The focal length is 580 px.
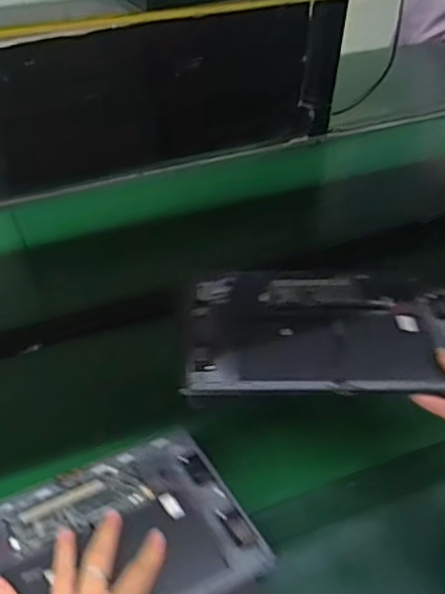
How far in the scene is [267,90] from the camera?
949mm

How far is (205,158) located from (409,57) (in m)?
0.605

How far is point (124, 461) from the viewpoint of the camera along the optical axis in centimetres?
51.5

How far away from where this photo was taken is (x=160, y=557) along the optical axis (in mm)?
430

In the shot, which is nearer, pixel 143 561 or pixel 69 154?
pixel 143 561

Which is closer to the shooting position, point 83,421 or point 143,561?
point 143,561

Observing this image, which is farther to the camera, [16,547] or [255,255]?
[255,255]

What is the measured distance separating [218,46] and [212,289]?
481 millimetres

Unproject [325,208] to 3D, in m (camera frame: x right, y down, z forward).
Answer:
(0.167, -0.137, 1.008)

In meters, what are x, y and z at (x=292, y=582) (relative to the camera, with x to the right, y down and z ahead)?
(0.057, 0.231, 0.445)

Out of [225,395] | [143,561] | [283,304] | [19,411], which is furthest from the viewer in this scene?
[19,411]

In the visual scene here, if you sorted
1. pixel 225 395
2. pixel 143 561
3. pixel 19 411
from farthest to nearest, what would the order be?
pixel 19 411 > pixel 225 395 > pixel 143 561

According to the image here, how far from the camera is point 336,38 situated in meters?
0.894

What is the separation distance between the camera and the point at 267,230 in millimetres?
1014

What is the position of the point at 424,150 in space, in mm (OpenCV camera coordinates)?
(450, -316, 1413)

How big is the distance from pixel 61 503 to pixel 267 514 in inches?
7.75

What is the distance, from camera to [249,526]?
46.1cm

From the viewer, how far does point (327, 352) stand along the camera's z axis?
51.6 cm

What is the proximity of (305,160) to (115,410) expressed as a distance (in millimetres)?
528

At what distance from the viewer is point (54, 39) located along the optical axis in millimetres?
857

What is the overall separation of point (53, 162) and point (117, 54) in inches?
7.04

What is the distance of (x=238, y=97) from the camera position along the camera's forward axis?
950 millimetres

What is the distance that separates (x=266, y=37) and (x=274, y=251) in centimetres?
31.1
